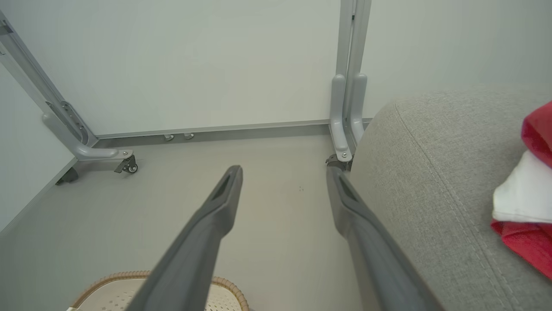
What's the distance from my viewpoint to pixel 66,214 (millimeters)? Use a full sentence.
Answer: The distance from the camera to pixel 66,214 is 661 mm.
Please identify which of pixel 124,157 and pixel 420,163 is nearest the camera. Use a full sentence.
Answer: Of pixel 420,163 and pixel 124,157, the one nearer the lens is pixel 420,163.
Say whether pixel 109,194 is located less than 540 mm from the camera that shot this. (yes/no)
Answer: No.
From this vantage point, how far off is pixel 59,12 (millimeters)? Use a full sentence.
Answer: The camera is separated from pixel 59,12 by 546 mm.
